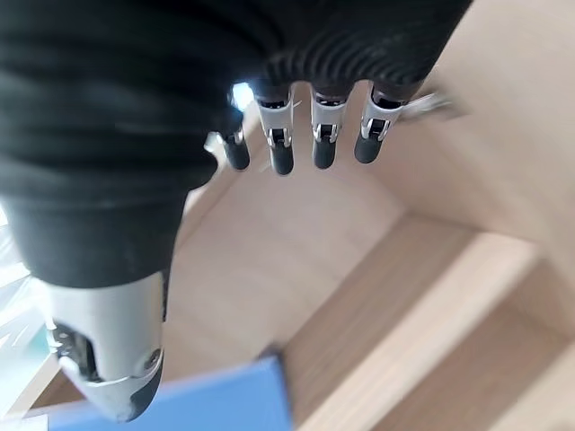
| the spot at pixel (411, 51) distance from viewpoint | 72 mm. |
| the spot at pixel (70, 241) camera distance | 71 mm. |
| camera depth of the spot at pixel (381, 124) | 144 mm. |
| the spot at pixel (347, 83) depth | 86 mm. |
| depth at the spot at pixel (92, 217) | 64 mm. |
